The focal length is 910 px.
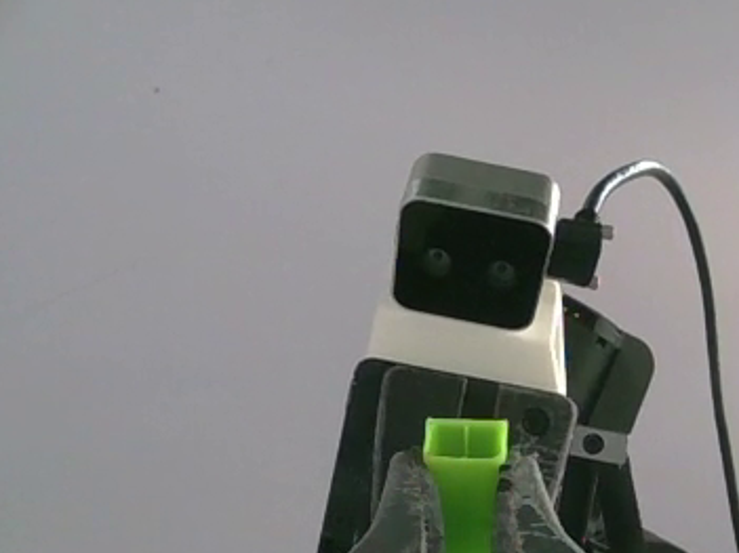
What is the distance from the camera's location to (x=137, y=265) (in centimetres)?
77.7

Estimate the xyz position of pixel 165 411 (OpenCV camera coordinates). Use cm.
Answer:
(-16.2, 11.0, 74.9)

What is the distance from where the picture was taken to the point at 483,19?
0.78m

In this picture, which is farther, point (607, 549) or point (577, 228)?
point (607, 549)

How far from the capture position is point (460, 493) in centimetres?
12.4

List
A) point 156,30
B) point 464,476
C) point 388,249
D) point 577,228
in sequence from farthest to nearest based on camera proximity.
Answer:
point 156,30, point 388,249, point 577,228, point 464,476

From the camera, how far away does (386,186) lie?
2.498ft

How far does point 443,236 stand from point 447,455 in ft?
0.38

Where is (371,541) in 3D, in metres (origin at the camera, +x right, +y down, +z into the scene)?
(0.000, 0.031, 0.103)

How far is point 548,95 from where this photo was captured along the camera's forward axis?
0.76 meters

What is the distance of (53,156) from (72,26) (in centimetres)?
11.5

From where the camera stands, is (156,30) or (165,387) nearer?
(165,387)

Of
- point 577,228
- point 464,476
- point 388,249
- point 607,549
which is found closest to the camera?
point 464,476

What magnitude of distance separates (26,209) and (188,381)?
0.661 ft

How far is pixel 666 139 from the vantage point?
2.406 feet

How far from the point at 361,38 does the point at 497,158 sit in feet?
0.51

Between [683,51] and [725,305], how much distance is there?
0.22 m

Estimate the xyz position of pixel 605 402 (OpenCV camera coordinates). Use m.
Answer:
(0.088, 0.047, 0.324)

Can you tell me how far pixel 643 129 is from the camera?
73.8 cm

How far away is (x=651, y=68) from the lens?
748mm

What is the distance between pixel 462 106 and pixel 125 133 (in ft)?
0.93

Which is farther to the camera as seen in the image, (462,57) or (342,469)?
(462,57)

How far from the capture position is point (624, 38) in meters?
0.76
